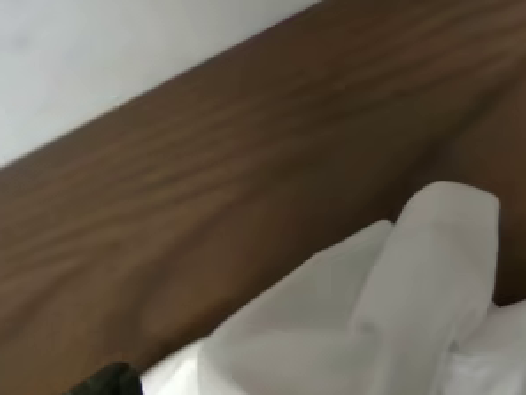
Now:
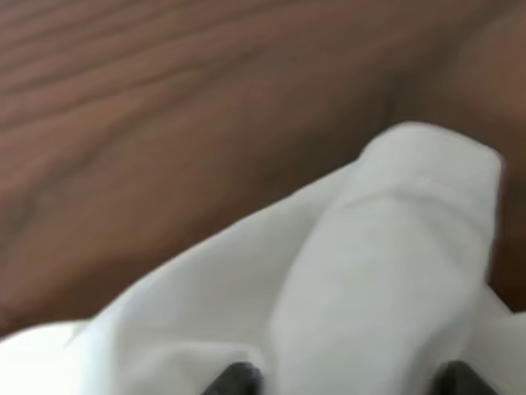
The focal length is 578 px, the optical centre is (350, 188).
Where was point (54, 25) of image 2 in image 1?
[169, 142]
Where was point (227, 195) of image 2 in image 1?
[301, 253]
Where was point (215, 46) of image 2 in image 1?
[284, 153]
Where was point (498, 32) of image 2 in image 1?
[472, 135]
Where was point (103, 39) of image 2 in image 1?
[205, 151]
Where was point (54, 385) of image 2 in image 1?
[199, 385]
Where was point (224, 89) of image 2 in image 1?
[292, 182]
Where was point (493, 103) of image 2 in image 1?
[471, 183]
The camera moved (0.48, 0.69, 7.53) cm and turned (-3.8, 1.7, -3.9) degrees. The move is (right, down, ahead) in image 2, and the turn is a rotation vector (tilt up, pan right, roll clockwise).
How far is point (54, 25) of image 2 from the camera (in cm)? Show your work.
Match in image 1: (169, 142)
Lens distortion: small
Without the rotation = (169, 142) rotated by (3.8, -1.7, 3.9) degrees = (153, 89)
Shift in x = 153 - 54 = 99 px
Pixels from centre = 153 - 350 = -197 px
Depth = (focal length * move right - pixels from centre * move ahead) / shift = (578 * 0.48 - (-197) * 7.53) / 99 = (277.44 - (-1483.41)) / 99 = 1760.85 / 99 = 17.8 cm
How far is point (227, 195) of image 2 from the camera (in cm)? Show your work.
Match in image 1: (301, 253)
Lens distortion: small
Without the rotation = (301, 253) rotated by (3.8, -1.7, 3.9) degrees = (281, 211)
Shift in x = 281 - 227 = 54 px
Pixels from centre = 281 - 350 = -69 px
Depth = (focal length * move right - pixels from centre * move ahead) / shift = (578 * 0.48 - (-69) * 7.53) / 54 = (277.44 - (-519.57)) / 54 = 797.01 / 54 = 14.8 cm
